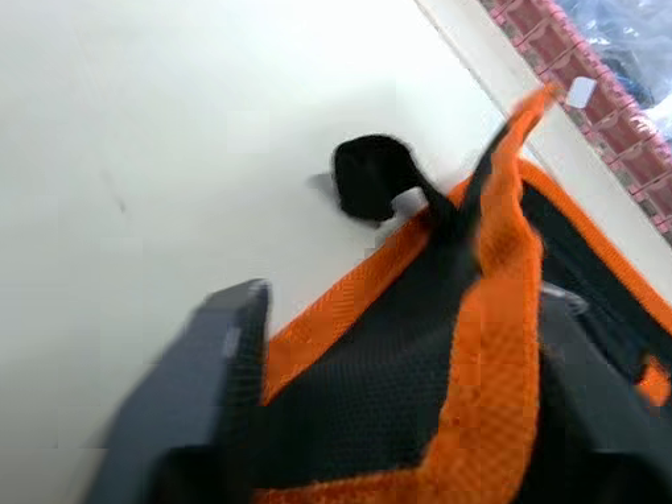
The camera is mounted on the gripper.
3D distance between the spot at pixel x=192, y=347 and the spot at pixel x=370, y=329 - 6.0 centimeters
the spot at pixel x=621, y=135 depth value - 34.5 centimeters
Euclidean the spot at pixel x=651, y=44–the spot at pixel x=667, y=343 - 27.6 centimeters
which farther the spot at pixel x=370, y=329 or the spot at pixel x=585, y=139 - the spot at pixel x=585, y=139
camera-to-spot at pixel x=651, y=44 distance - 38.7 centimeters
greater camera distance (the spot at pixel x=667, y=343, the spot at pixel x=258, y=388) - the spot at pixel x=667, y=343
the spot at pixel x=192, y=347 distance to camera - 6.9 centimeters
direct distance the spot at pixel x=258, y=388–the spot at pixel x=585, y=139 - 34.9 centimeters
